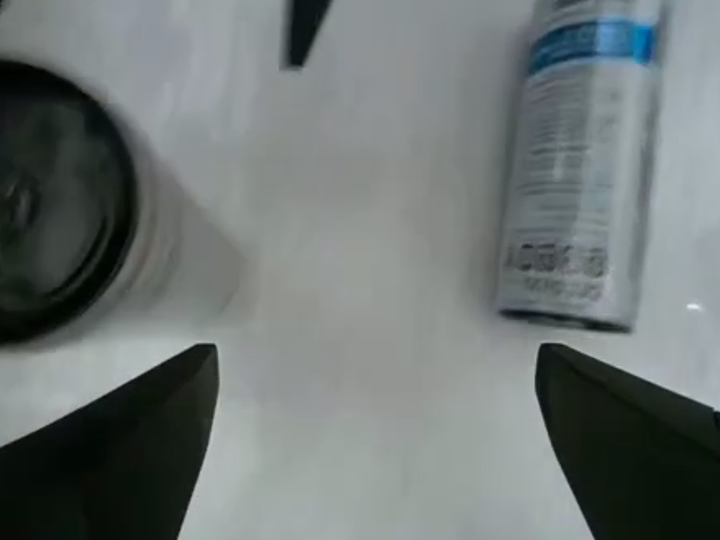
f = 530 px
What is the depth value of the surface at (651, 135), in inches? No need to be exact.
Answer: Around 9 in.
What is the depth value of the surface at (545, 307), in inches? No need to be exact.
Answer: Around 8 in.
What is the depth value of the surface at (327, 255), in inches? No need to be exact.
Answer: Around 10 in.
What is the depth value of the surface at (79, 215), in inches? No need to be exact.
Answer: Around 4 in.
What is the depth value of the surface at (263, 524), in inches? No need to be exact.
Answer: Around 9 in.
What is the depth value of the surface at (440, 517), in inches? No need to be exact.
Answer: Around 10 in.
